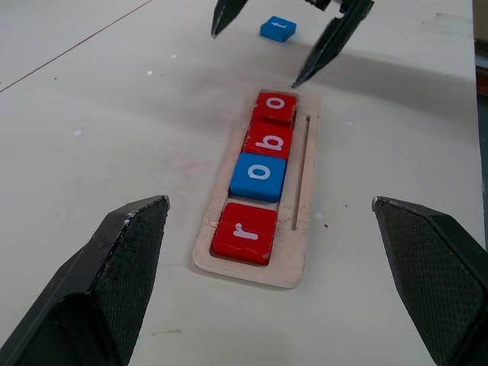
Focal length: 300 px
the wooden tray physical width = 6.0 centimetres.
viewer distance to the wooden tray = 16.6 centimetres.
